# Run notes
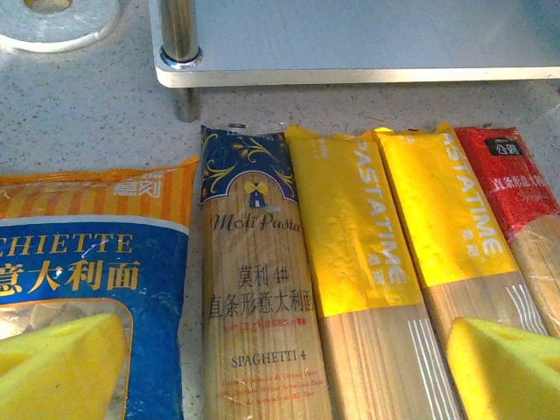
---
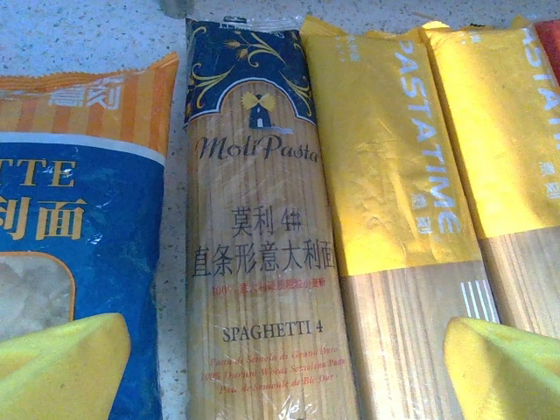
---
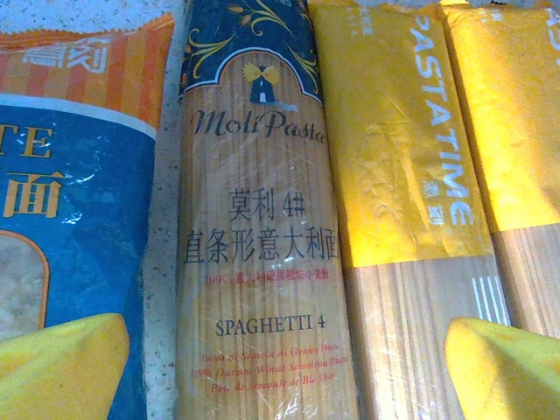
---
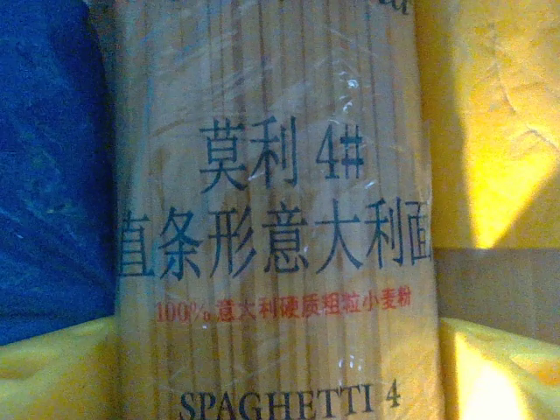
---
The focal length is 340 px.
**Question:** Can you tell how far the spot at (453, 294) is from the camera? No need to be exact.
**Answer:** 4 inches.

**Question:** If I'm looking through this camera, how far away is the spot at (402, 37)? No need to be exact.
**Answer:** 3 inches.

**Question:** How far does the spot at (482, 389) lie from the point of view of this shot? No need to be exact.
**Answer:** 3 inches.

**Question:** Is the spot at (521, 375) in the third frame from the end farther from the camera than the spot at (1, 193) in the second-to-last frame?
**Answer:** Nope.

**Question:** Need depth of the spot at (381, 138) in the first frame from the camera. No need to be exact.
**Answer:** 12 inches.

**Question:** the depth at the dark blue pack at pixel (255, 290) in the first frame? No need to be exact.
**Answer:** 9 inches.

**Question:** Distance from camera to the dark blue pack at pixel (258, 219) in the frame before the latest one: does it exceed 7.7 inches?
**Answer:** Nope.

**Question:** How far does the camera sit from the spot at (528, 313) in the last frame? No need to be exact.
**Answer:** 4 inches.

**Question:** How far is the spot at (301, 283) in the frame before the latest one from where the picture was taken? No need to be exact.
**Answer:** 6 inches.

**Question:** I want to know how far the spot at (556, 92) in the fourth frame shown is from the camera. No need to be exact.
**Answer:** 3 inches.

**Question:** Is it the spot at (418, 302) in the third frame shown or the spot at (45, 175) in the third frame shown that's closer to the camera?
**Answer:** The spot at (45, 175) in the third frame shown.

